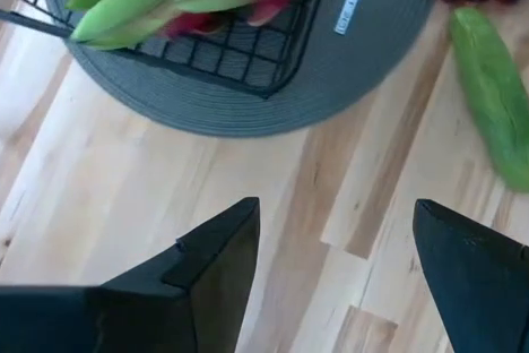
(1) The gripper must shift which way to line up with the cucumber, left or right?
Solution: right
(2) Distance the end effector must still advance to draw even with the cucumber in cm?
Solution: about 18.9 centimetres
